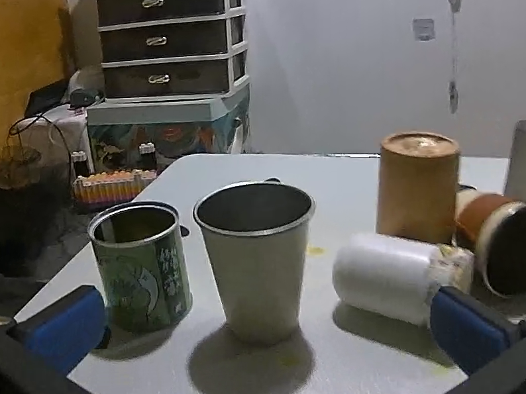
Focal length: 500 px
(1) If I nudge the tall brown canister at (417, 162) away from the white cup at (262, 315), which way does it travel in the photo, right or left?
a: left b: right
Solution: b
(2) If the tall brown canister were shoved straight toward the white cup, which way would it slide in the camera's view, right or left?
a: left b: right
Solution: a
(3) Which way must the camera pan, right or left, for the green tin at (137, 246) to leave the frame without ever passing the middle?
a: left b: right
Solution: b
